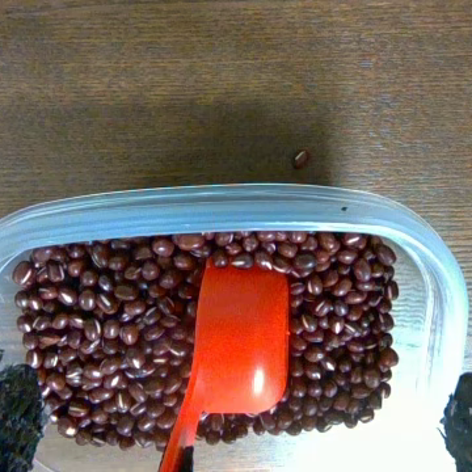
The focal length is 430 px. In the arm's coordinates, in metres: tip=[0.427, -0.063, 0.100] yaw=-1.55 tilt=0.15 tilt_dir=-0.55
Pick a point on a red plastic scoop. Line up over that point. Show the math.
Red plastic scoop: pixel (241, 345)
Where the gripper would land: (239, 299)
Gap right in the picture ≈ 0.000 m
Gap up in the picture ≈ -0.013 m
Picture right, in the arm's axes = (cos(yaw), sin(yaw)) = (cos(-1.55), sin(-1.55)) = (0.021, -1.000)
Picture up, in the arm's axes = (-sin(yaw), cos(yaw)) = (1.000, 0.021)
Move = gap right · picture right + gap up · picture up = 0.000 · (0.021, -1.000) + (-0.013) · (1.000, 0.021) = (-0.013, 0.000) m
New position = tip + move = (0.427, -0.063) + (-0.013, 0.000) = (0.414, -0.063) m
Length of the move = √((-0.013)² + 0.000²) = 0.013 m
Lined up before the move (within 0.02 m)? 0.013 < 0.02, so yes
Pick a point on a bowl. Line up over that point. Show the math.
Bowl: pixel (390, 443)
Where the gripper would land: (239, 299)
Gap right in the picture ≈ 0.089 m
Gap up in the picture ≈ -0.125 m
Picture right, in the arm's axes = (cos(yaw), sin(yaw)) = (cos(-1.55), sin(-1.55)) = (0.021, -1.000)
Picture up, in the arm's axes = (-sin(yaw), cos(yaw)) = (1.000, 0.021)
Move = gap right · picture right + gap up · picture up = 0.089 · (0.021, -1.000) + (-0.125) · (1.000, 0.021) = (-0.123, -0.092) m
New position = tip + move = (0.427, -0.063) + (-0.123, -0.092) = (0.304, -0.155) m
Length of the move = √((-0.123)² + (-0.092)²) = 0.154 m
Lined up before the move (within 0.02 m)? 0.154 ≥ 0.02, so no
